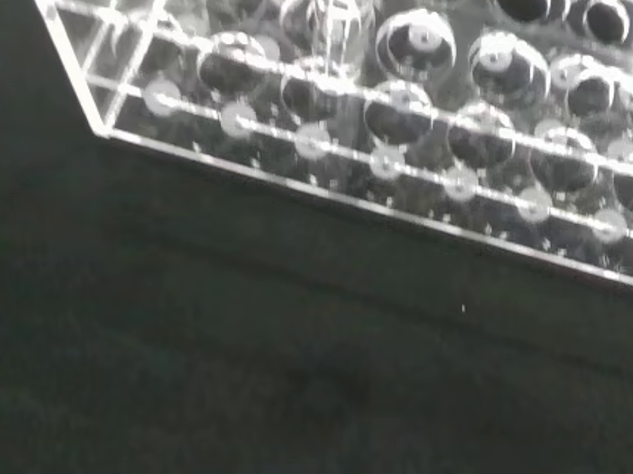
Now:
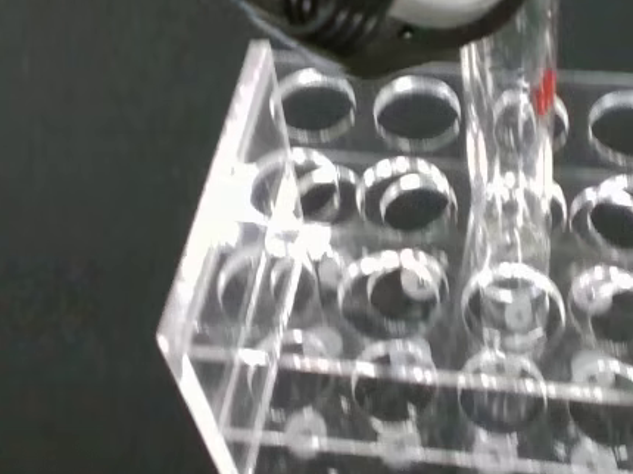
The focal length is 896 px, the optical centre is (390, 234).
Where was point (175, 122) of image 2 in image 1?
out of view
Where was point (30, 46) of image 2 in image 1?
out of view
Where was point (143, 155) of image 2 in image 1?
out of view
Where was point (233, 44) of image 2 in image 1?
out of view
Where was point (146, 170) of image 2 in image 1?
out of view
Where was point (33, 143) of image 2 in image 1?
out of view
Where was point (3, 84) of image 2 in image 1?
out of view
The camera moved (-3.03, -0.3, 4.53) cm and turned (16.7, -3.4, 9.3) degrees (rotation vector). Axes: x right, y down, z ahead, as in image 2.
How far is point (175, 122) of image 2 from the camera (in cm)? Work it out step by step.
Same point in image 1: out of view, so can't triangulate
Depth by eye ~ 30.3 cm
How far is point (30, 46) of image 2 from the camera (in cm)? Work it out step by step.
Same point in image 1: out of view, so can't triangulate
Depth by eye ~ 32.8 cm
